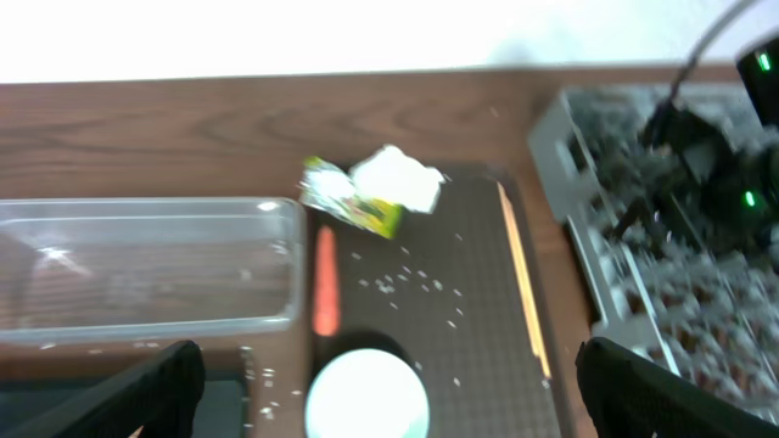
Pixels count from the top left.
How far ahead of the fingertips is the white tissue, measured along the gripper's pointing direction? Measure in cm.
42.9
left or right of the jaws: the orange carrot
left
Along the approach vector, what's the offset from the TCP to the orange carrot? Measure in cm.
30.6
